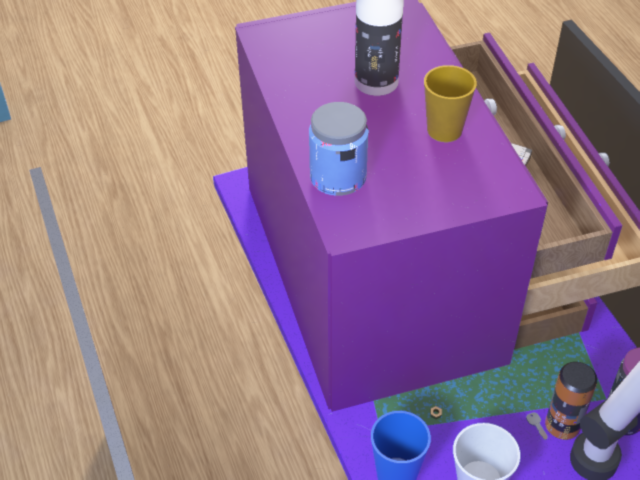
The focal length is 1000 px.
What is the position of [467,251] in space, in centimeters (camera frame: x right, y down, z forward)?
(19.6, 1.5, 133.0)

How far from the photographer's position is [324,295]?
4.407 feet

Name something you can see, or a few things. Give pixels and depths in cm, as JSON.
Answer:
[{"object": "jar", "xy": [338, 148], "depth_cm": 125.6}, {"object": "cup", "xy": [448, 110], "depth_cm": 133.7}]

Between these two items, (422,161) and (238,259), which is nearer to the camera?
(422,161)

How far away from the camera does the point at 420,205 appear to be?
131.0cm

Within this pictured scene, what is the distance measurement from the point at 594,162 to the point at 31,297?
5.067ft

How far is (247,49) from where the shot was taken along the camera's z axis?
5.029 ft

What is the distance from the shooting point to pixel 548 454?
1473 millimetres

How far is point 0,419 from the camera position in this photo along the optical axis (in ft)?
7.676

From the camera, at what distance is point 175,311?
2547mm

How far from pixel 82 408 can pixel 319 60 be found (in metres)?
1.213

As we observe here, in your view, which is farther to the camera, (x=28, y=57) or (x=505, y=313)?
(x=28, y=57)

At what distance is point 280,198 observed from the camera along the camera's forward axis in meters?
1.518

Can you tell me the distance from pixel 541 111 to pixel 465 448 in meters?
0.543

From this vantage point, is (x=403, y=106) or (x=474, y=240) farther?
(x=403, y=106)

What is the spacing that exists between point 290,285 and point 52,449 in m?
0.963

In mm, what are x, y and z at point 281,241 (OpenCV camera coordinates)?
(-62, 2, 1605)

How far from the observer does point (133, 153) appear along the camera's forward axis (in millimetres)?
2938
